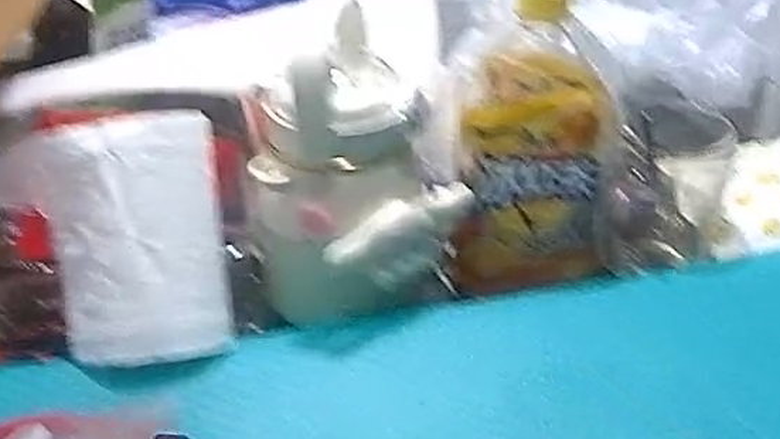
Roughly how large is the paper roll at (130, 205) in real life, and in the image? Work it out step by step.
Real size ≈ 13.0 cm
Endpoints: (119, 118), (150, 361)
Apparent size = √((150 − 119)² + (361 − 118)²) = 245 px
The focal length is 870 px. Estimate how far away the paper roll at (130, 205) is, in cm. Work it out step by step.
Depth = focal length × real size / apparent size = 870 × 13.0 / 245 = 46.2 cm
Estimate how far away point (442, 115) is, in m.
0.514
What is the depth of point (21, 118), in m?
0.490
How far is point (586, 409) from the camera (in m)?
0.449
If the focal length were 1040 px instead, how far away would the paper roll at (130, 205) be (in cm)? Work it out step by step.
Depth = focal length × real size / apparent size = 1040 × 13.0 / 245 = 55.2 cm
